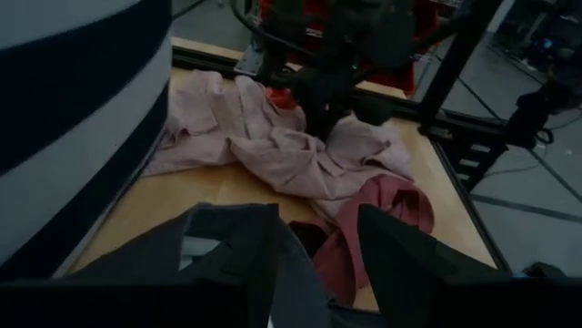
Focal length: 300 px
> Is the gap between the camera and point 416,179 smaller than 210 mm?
no
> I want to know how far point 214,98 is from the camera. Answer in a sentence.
The camera is 476 mm from point 214,98.
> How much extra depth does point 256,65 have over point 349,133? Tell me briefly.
Close to 234 mm.
